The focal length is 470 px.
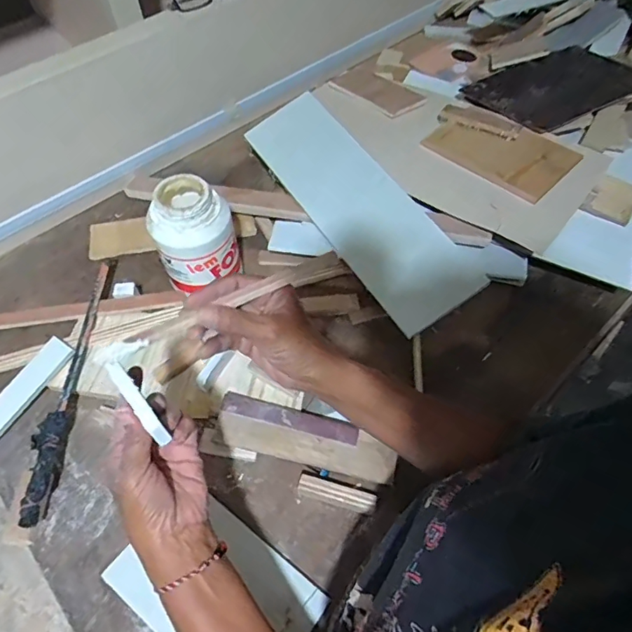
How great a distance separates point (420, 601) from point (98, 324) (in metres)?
0.489

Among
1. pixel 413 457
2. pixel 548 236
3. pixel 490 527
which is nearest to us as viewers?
pixel 490 527

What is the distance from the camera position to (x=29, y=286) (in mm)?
664

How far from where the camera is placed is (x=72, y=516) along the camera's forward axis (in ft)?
1.625

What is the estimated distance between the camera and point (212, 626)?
32.1 cm

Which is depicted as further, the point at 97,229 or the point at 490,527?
the point at 97,229

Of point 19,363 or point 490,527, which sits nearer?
point 490,527

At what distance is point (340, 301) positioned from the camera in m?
0.622

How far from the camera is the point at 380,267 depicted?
0.591 m

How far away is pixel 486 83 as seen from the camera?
783 millimetres

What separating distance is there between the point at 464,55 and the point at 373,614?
0.941m

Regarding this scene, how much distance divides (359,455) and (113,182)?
1.871ft

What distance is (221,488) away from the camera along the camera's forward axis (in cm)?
50.6

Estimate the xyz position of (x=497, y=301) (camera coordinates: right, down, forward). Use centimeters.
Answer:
(24.6, -1.9, 63.6)

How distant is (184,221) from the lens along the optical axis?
1.705 feet

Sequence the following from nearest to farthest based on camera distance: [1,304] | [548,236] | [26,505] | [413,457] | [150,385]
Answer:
[413,457], [26,505], [150,385], [1,304], [548,236]

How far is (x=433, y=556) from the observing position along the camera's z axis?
308 mm

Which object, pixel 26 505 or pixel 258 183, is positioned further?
pixel 258 183

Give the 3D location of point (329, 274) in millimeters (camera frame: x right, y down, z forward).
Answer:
(19, -57, 640)

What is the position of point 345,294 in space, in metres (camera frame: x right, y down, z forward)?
(0.040, -0.029, 0.633)

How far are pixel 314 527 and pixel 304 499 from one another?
30mm

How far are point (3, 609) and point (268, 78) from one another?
1437mm

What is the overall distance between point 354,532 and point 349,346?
21.9cm
